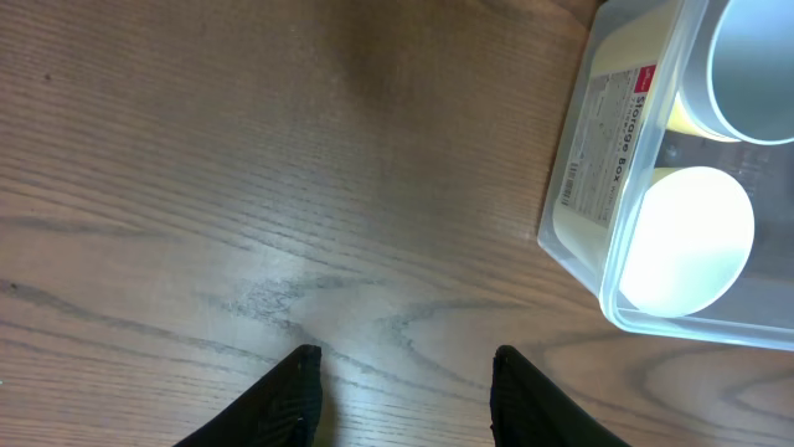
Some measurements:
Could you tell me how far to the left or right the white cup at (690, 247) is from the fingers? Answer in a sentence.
Measured sideways from the fingers, the position of the white cup at (690, 247) is 14.6 centimetres to the right.
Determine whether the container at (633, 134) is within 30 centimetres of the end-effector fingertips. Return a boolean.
true
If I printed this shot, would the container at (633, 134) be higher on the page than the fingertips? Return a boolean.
True.
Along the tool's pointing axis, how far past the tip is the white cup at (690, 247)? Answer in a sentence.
The forward offset of the white cup at (690, 247) from the gripper's fingertips along the approach axis is 10.5 centimetres.
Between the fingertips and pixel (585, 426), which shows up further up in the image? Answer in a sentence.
In the image, the fingertips appear further up.
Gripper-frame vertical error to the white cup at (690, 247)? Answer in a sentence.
The gripper's vertical error to the white cup at (690, 247), expressed in its own frame, is 2.5 centimetres down.
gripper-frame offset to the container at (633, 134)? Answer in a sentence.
The fingertips will meet the container at (633, 134) after a gripper-frame move of 10.9 centimetres to the right, 2.9 centimetres up and 11.6 centimetres forward.
